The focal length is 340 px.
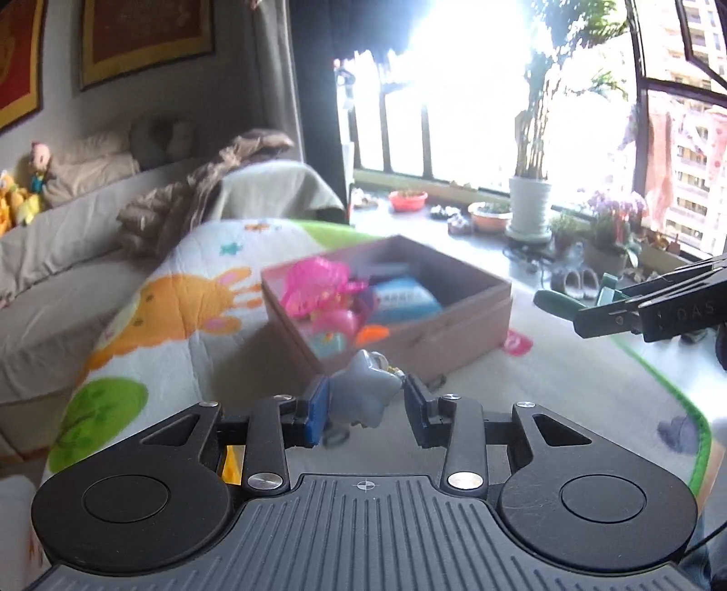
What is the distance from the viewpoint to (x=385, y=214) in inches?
110.18

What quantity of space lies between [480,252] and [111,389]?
6.422 ft

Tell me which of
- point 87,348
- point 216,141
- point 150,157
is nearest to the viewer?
point 87,348

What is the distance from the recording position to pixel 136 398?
0.938 feet

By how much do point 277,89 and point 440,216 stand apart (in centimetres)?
177.9

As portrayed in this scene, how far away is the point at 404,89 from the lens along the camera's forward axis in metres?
2.92

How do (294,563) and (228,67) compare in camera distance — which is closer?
(294,563)

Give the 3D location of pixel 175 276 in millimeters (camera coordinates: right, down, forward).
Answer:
(-318, -39, 512)

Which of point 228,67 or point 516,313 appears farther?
point 228,67

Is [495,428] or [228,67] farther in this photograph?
[228,67]

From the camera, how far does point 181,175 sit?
1.23m

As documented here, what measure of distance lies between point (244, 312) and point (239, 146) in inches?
30.44

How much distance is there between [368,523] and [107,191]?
1528mm

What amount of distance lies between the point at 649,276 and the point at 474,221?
1.26 meters

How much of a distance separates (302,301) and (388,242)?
152 mm

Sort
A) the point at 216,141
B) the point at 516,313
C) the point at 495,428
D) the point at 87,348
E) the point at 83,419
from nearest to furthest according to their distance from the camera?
the point at 495,428 < the point at 83,419 < the point at 516,313 < the point at 87,348 < the point at 216,141

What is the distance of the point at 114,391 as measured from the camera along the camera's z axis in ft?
0.96

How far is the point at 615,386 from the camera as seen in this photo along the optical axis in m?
0.25

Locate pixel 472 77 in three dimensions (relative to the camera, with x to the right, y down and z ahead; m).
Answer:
(0.867, -1.771, 2.187)

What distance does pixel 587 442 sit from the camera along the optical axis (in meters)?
0.07

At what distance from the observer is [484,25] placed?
175.5 cm

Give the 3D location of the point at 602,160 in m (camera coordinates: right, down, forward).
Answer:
(1.463, -0.854, 1.578)

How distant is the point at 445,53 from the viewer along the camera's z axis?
2218 millimetres
